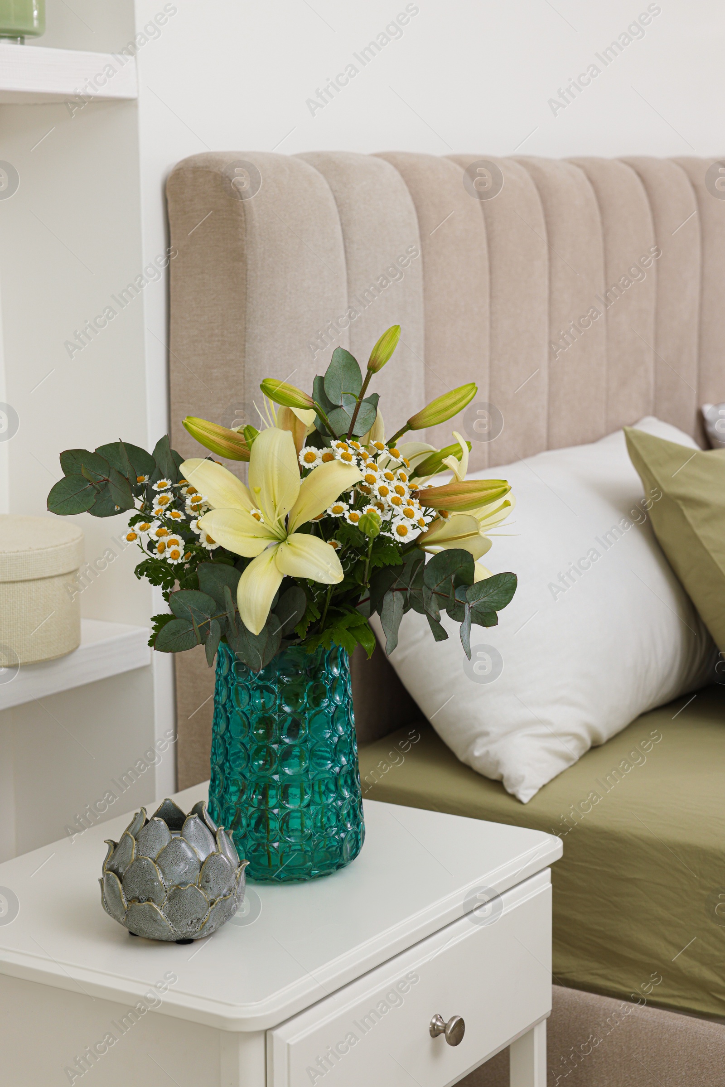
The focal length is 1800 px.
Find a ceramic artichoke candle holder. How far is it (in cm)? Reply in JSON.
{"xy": [173, 875], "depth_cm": 155.5}
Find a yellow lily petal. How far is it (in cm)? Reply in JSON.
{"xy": [274, 474], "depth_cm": 159.1}
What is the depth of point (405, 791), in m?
2.137
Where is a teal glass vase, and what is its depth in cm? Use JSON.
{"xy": [287, 764], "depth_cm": 167.7}
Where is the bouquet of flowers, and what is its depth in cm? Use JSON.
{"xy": [302, 521], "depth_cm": 160.1}
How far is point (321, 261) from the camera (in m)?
2.134
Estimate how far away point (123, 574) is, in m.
2.115
